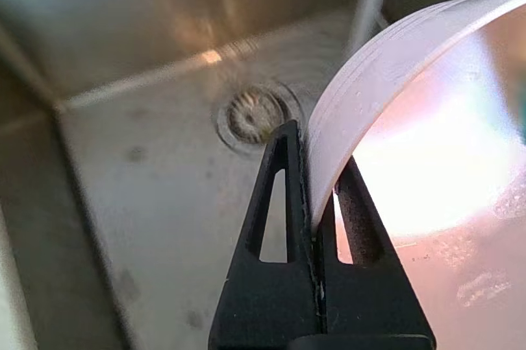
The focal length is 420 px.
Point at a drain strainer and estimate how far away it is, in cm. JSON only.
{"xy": [262, 105], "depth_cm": 57.1}
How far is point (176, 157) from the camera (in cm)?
53.4
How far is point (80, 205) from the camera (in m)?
0.488
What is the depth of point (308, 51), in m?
0.600
